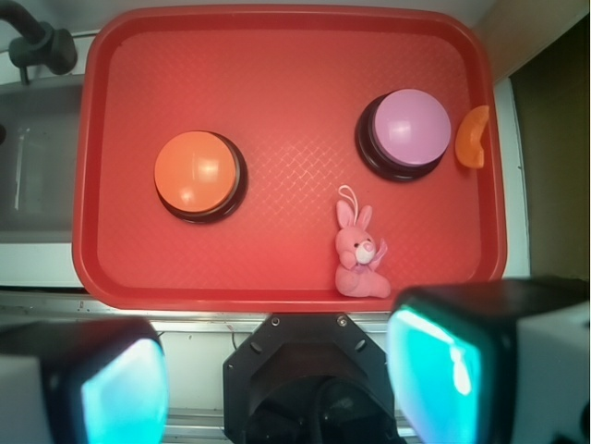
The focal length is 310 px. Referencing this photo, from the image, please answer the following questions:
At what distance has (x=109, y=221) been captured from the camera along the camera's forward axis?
0.291 metres

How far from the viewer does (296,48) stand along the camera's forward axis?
0.307m

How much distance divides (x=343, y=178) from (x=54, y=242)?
295mm

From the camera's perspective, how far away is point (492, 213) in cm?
28.4

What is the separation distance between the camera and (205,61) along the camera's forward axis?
306mm

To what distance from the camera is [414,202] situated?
29.4 centimetres

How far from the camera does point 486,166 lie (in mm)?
288

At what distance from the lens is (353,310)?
0.889 feet

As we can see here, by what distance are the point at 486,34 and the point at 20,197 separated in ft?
1.705

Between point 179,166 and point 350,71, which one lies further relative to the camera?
point 350,71

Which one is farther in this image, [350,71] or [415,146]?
[350,71]

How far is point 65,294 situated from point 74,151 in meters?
0.145

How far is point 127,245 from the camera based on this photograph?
289 millimetres

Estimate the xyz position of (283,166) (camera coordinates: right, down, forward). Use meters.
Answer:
(0.003, -0.058, 0.296)

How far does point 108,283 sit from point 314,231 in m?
0.201

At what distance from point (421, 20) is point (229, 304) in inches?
13.52

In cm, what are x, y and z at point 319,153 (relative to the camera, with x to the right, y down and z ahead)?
(3.7, -7.1, 29.7)

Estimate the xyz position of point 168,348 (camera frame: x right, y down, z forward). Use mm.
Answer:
(-107, 116, 286)

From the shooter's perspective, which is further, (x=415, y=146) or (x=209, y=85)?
(x=209, y=85)

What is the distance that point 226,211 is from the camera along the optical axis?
0.910 ft

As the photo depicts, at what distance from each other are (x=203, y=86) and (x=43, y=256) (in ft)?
0.776
